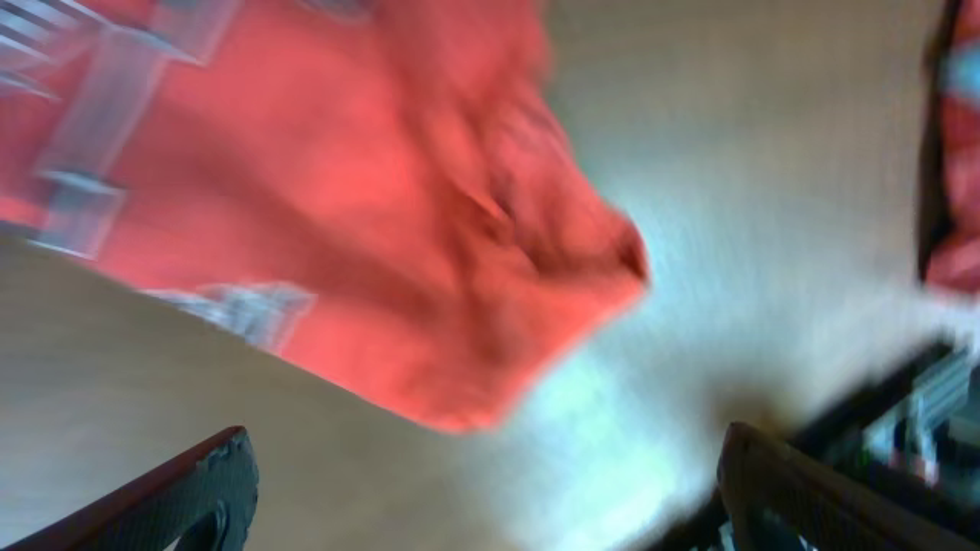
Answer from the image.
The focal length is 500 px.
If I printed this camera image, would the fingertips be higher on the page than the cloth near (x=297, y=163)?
No.
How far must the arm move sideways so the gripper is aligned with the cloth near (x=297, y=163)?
7.4cm to the left, roughly.
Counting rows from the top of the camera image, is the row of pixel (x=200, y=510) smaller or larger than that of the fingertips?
The row number is larger for pixel (x=200, y=510).
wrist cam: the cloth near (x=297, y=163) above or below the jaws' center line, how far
Target offset 2.8cm up.
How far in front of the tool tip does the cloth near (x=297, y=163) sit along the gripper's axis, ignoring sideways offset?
11.9cm forward.
